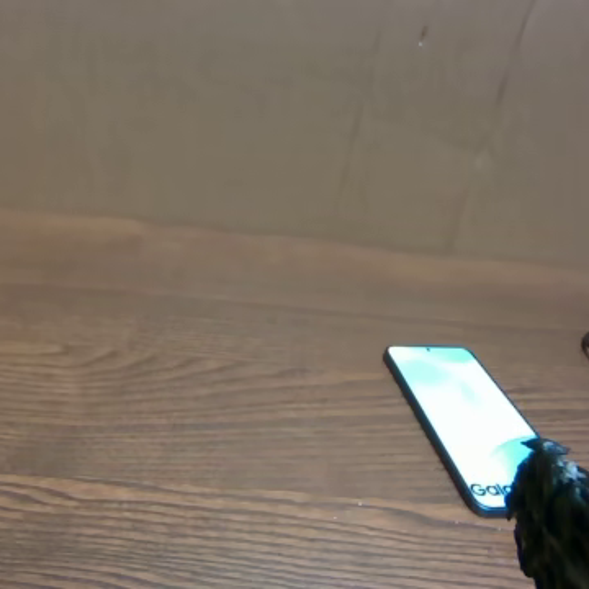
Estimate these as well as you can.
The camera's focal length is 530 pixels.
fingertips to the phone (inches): 12.5
